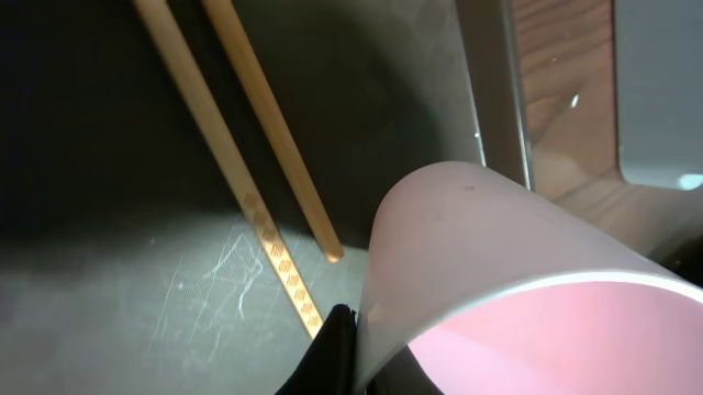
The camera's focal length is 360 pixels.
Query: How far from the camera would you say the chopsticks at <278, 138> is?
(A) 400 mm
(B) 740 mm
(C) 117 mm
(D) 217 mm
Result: C
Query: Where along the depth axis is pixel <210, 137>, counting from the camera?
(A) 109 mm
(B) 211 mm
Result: A
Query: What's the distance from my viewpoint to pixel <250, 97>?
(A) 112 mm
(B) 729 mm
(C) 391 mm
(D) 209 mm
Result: A
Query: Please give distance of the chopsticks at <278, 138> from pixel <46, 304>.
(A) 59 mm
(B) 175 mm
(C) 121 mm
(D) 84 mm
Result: D
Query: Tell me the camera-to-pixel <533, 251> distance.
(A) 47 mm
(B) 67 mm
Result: B
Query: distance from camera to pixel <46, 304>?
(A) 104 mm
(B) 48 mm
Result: A
